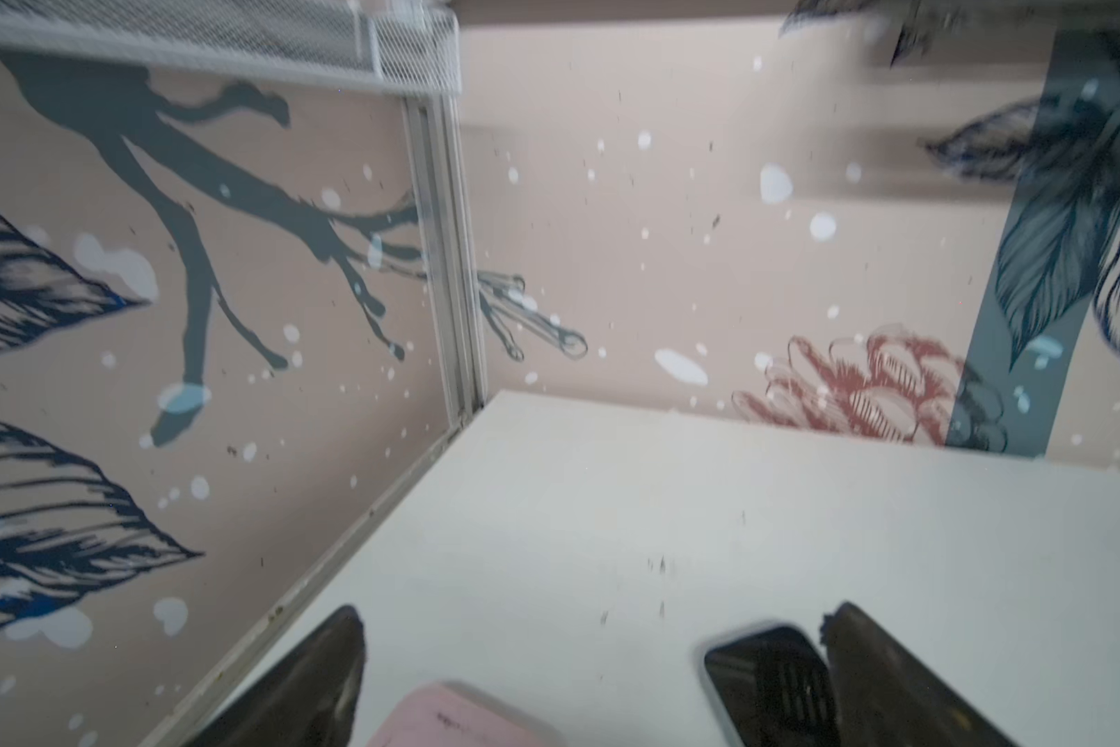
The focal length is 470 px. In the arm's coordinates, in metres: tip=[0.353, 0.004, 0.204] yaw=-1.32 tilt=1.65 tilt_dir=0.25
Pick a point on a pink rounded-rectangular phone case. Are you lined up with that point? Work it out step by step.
Pink rounded-rectangular phone case: pixel (461, 739)
Going straight down, the gripper lands: below the picture
Offset right in the picture ~ -0.062 m
Offset up in the picture ~ 0.077 m
Picture right, in the arm's axes = (cos(yaw), sin(yaw)) = (cos(-1.32), sin(-1.32)) = (0.248, -0.969)
Picture up, in the arm's axes = (-sin(yaw), cos(yaw)) = (0.969, 0.248)
Move = offset right * picture right + offset up * picture up = -0.062 * (0.248, -0.969) + 0.077 * (0.969, 0.248) = (0.059, 0.079) m
New position = tip + move = (0.353, 0.004) + (0.059, 0.079) = (0.412, 0.083) m
Distance to move = sqrt(0.059**2 + 0.079**2) = 0.099 m
Lined up (within 0.02 m)? 0.099 >= 0.02, so no
